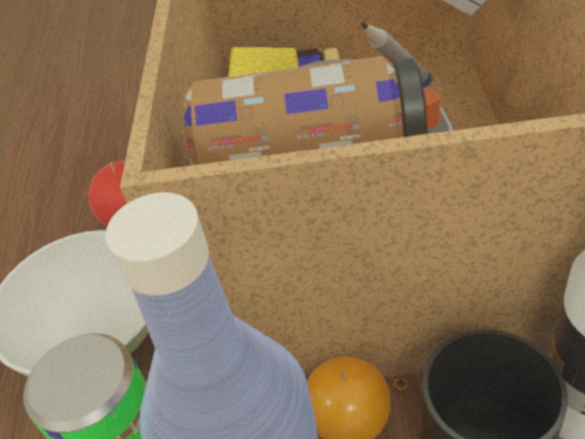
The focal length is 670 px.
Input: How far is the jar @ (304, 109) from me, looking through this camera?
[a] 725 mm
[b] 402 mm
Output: [b] 402 mm
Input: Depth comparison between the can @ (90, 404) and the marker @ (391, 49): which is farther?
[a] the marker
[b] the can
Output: [a] the marker
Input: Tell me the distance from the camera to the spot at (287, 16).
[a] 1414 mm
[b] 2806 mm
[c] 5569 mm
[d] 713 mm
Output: [d] 713 mm
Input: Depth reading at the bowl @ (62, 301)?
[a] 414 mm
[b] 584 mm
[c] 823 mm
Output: [b] 584 mm
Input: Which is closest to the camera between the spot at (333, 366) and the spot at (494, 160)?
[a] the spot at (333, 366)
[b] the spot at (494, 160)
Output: [b] the spot at (494, 160)
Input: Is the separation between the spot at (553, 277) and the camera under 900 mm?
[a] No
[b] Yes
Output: [b] Yes
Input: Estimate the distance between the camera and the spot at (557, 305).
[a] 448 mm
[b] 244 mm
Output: [a] 448 mm
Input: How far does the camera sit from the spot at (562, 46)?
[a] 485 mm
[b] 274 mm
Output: [a] 485 mm
